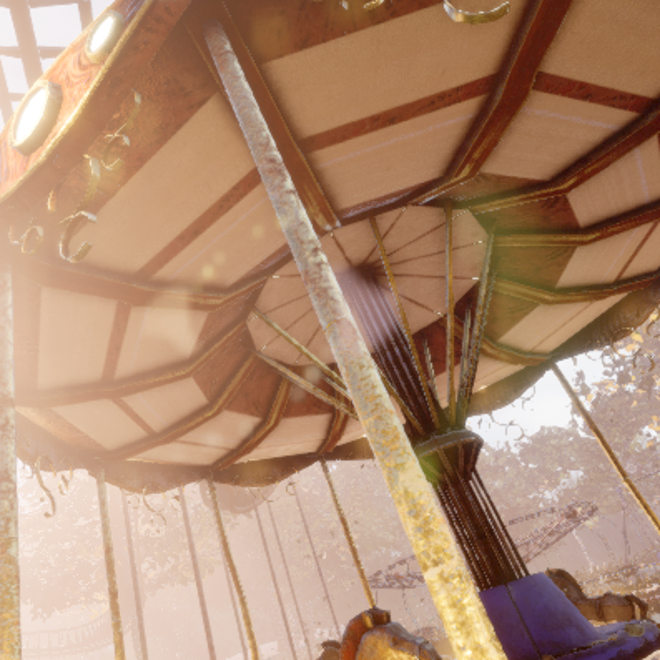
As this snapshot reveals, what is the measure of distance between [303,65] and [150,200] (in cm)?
119

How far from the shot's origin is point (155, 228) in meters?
3.33

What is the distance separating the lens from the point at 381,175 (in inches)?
147

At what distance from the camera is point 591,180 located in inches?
185

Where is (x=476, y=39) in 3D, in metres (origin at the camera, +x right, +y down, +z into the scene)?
(0.79, -1.62, 3.07)

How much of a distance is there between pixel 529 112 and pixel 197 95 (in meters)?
2.23

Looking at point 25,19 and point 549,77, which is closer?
point 549,77

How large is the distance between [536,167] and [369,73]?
1.88 metres

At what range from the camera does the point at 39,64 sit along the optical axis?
977 cm

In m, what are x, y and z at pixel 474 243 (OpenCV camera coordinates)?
(1.45, -0.90, 5.79)

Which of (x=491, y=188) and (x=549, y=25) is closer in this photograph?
(x=549, y=25)

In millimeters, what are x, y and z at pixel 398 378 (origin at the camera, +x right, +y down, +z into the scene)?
(612, 461, 5292)

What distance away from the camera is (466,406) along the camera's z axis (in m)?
5.09

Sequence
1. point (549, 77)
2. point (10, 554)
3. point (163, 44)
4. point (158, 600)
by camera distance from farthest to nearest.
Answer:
point (158, 600) > point (549, 77) > point (163, 44) > point (10, 554)

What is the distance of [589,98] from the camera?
3.79m

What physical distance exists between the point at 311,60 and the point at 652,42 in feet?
7.46

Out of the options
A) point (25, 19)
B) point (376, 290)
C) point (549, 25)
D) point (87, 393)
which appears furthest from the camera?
point (25, 19)

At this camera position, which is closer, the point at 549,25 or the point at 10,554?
the point at 10,554

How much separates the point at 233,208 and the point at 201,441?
3.90 meters

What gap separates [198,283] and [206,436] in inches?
119

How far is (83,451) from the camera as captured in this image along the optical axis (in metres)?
6.05

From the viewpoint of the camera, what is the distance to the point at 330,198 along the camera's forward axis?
147 inches

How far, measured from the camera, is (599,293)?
258 inches
